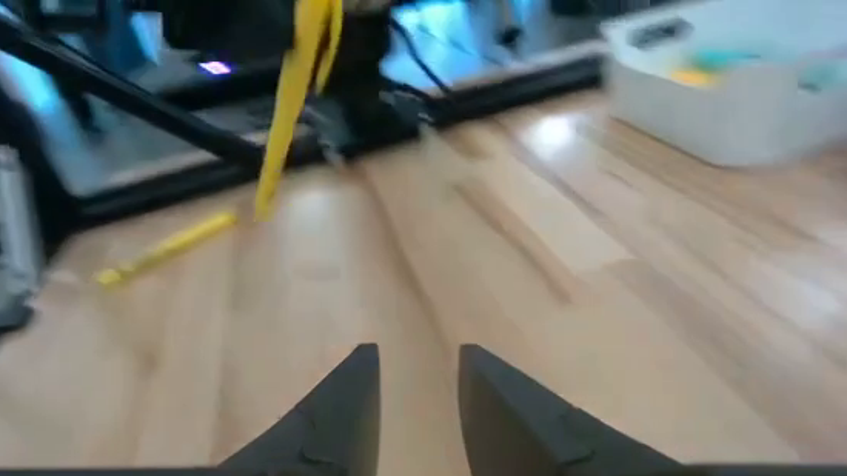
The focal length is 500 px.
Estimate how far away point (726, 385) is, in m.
0.229
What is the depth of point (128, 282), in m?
0.435
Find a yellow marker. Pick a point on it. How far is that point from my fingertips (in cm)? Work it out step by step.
Where the fingertips would meet: at (423, 366), depth ≈ 10.9 cm
Yellow marker: at (182, 241), depth ≈ 46.6 cm
Ahead = object depth − fingertip depth = 46.6 − 10.9 = 35.7 cm
Right of the fingertips ≈ -19.0 cm
Down from the fingertips ≈ -5.5 cm
Total distance = √(ahead² + right² + down²) = √(35.7² + (-19.0)² + (-5.5)²) = 40.8 cm
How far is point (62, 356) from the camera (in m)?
0.366
